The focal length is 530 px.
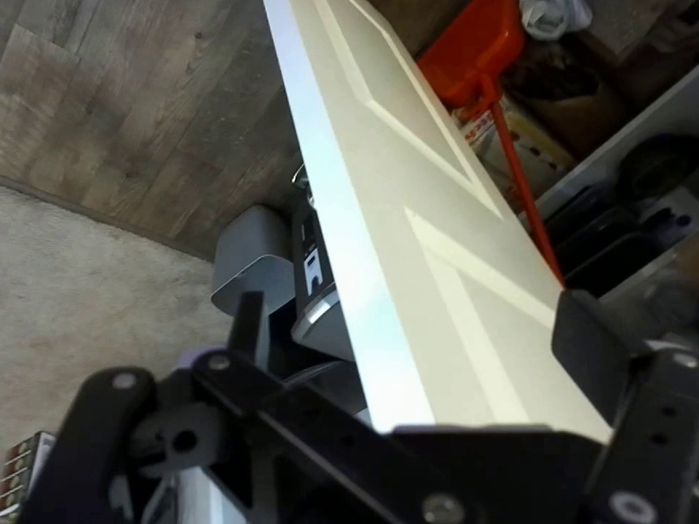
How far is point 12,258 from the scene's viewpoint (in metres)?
1.480

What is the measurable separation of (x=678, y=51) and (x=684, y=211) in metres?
0.366

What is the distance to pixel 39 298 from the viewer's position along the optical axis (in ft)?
5.252

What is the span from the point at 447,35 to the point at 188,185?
2.467 feet

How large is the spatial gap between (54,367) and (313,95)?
179.9 centimetres

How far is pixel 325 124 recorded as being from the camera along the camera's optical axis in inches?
15.78

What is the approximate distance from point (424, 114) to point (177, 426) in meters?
0.726

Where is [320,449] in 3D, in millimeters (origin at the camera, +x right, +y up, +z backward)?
(-5, -29, -83)

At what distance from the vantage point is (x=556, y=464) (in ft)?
0.299

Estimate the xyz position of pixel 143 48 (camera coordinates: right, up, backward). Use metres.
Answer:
(-0.455, 0.471, -1.150)

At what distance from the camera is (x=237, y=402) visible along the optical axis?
0.328 feet

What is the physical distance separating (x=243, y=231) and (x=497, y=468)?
1444 millimetres

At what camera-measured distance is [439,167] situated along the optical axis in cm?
60.5

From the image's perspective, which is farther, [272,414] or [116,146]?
[116,146]

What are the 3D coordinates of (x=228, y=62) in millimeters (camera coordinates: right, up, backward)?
(-279, 457, -1211)

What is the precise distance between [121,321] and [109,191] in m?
0.538

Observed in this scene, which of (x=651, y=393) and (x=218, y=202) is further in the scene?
(x=218, y=202)

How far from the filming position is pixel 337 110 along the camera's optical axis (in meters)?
0.433

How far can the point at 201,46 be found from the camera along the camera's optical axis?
1.174m

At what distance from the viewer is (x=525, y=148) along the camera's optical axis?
4.097 ft

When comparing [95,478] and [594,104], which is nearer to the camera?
[95,478]
